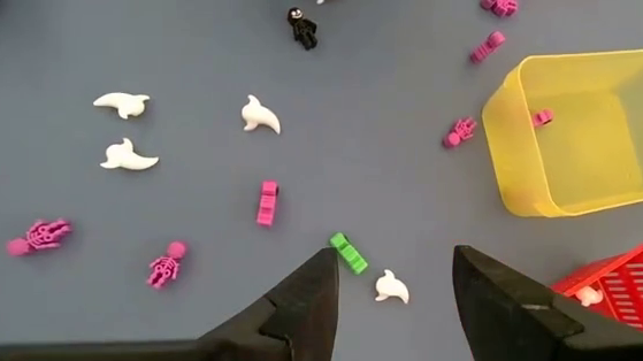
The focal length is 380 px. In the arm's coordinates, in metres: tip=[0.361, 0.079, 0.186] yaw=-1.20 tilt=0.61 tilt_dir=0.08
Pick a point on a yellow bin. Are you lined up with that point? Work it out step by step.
Yellow bin: at (601, 131)
Going straight down, the gripper lands at: (323, 284)
Offset right in the picture ~ 0.272 m
Offset up in the picture ~ 0.151 m
Picture right, in the arm's axes = (cos(yaw), sin(yaw)) = (cos(-1.20), sin(-1.20)) = (0.362, -0.932)
Picture up, in the arm's axes = (-sin(yaw), cos(yaw)) = (0.932, 0.362)
Move = offset right * picture right + offset up * picture up = 0.272 * (0.362, -0.932) + 0.151 * (0.932, 0.362) = (0.239, -0.199) m
New position = tip + move = (0.361, 0.079) + (0.239, -0.199) = (0.600, -0.120) m
Length of the move = sqrt(0.239**2 + (-0.199)**2) = 0.311 m
Lined up (within 0.02 m)? 0.311 >= 0.02, so no
